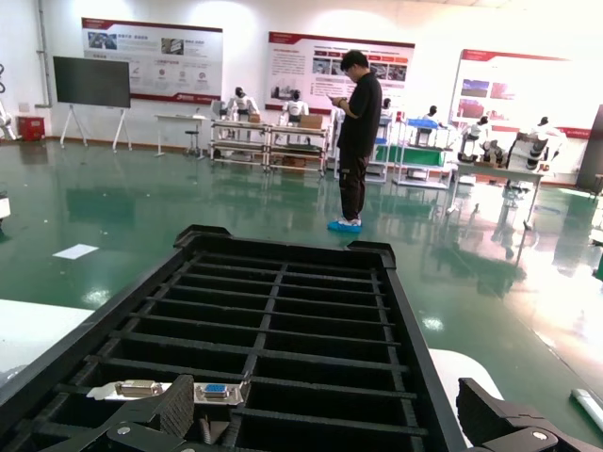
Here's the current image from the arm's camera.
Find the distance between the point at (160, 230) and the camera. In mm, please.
Approximately 3225 millimeters.
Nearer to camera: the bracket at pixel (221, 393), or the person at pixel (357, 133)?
The bracket.
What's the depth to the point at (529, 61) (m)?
Approximately 5.932 meters.
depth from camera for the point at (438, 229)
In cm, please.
Approximately 408.5 centimeters.
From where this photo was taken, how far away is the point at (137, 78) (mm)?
Approximately 6376 millimeters.
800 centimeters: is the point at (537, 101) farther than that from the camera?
No.
